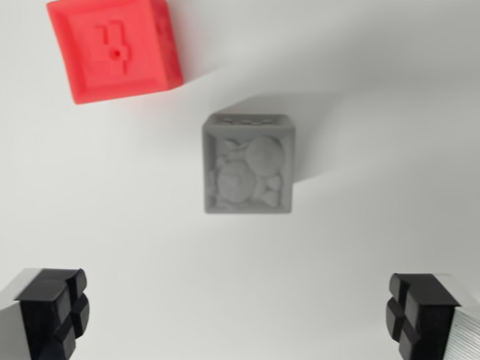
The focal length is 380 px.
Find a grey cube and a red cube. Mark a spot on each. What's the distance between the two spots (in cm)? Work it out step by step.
Grey cube: at (249, 149), depth ≈ 22.3 cm
Red cube: at (117, 43), depth ≈ 20.8 cm
Offset in the image plane ≈ 9.2 cm
Depth offset = 22.3 - 20.8 = 1.5 cm
Straight-line distance = √(offset in the image plane² + depth offset²) = √(9.2² + 1.5²) = 9.3 cm
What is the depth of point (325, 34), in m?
0.250
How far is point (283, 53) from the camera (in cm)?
25.4
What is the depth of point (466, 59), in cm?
25.4
